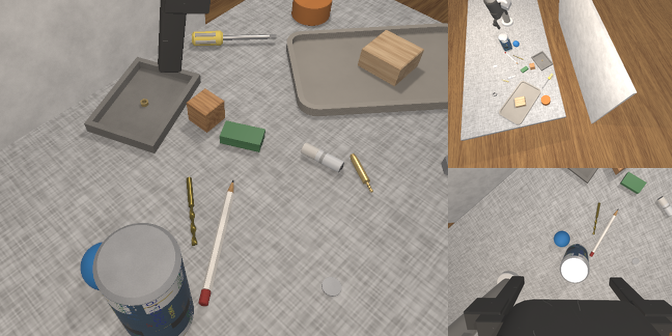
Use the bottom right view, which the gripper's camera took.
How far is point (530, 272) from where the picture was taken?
Estimated at 0.443 m.
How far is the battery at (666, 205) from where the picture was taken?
Estimated at 0.311 m.
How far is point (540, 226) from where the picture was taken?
Estimated at 0.391 m.
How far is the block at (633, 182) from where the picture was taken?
Estimated at 0.309 m.
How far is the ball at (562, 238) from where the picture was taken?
Estimated at 0.344 m.
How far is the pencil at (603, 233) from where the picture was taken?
Estimated at 0.357 m.
